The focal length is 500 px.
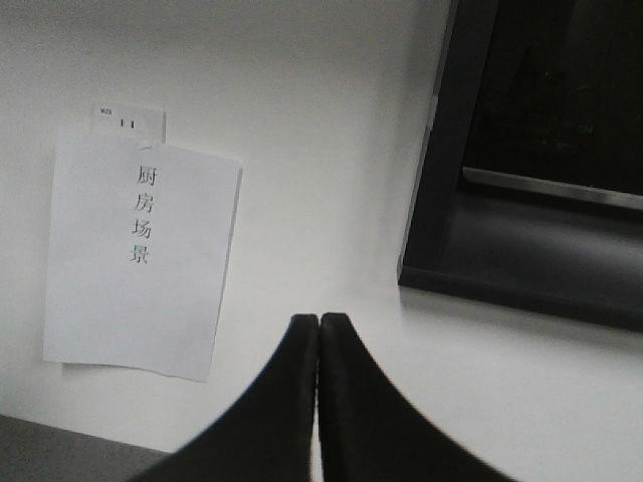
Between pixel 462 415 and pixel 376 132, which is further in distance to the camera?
pixel 462 415

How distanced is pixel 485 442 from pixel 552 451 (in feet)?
0.26

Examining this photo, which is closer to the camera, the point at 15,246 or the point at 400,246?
the point at 400,246

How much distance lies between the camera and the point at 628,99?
0.51 metres

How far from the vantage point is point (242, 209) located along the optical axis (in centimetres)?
58.8

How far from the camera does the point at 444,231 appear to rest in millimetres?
542

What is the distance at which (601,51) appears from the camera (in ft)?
1.63

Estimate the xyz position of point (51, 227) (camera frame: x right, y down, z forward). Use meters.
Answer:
(-0.320, 0.003, 0.587)

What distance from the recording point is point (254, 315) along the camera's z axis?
61.5 centimetres

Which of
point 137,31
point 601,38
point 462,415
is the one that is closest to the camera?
point 601,38

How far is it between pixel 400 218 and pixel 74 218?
384 mm

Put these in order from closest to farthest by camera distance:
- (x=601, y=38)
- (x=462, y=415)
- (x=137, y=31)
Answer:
(x=601, y=38) < (x=137, y=31) < (x=462, y=415)

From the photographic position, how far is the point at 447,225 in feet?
1.78

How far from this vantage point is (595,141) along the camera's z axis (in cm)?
51.8

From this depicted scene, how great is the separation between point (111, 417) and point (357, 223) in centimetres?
42.3

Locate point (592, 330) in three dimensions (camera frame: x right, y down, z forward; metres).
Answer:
(0.308, 0.122, 0.574)

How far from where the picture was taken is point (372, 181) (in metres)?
0.56

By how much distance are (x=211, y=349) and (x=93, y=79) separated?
353mm

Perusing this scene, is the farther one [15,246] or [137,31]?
[15,246]

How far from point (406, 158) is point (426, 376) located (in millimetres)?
265

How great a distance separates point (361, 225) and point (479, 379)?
23.5cm

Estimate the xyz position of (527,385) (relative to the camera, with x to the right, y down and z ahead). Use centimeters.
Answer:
(24.2, 19.1, 59.4)

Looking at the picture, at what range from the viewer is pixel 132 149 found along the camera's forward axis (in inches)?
22.83
